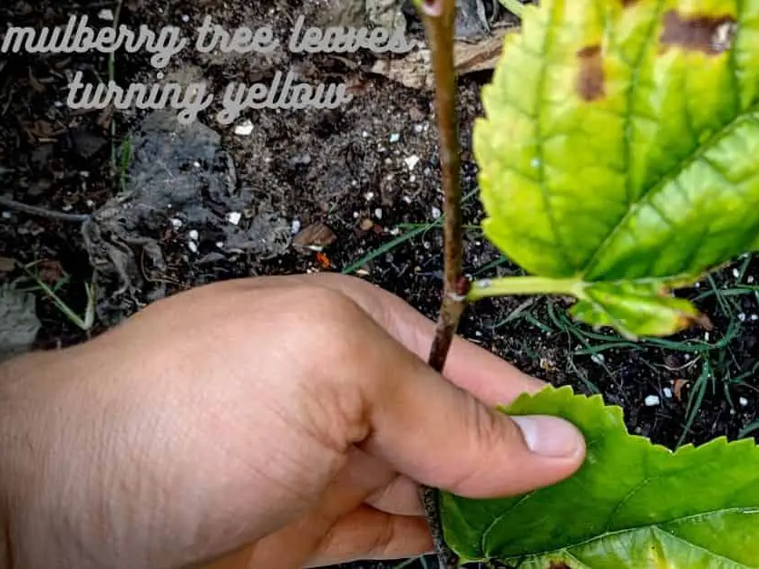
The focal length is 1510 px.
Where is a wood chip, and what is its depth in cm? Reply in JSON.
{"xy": [463, 61], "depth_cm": 61.3}
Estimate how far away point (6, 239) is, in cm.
61.4
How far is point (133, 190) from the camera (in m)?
0.61
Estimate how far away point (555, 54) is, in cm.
34.9
